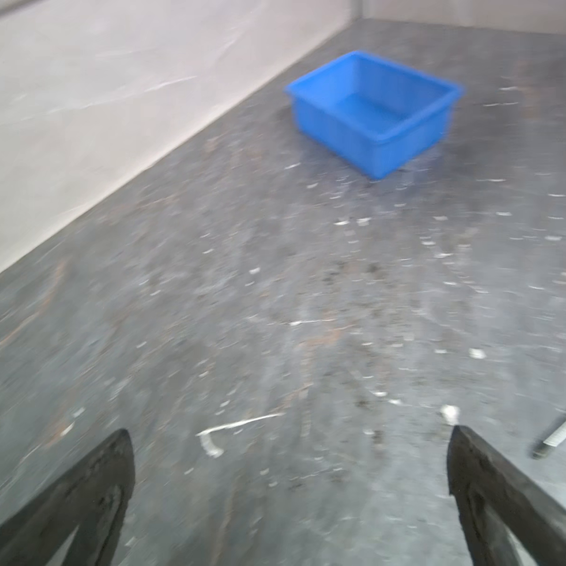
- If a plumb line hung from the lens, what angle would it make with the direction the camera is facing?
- 38 deg
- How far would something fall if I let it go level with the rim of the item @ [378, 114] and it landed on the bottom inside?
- 5.6 centimetres
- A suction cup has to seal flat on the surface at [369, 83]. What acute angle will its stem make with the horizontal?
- 8 deg
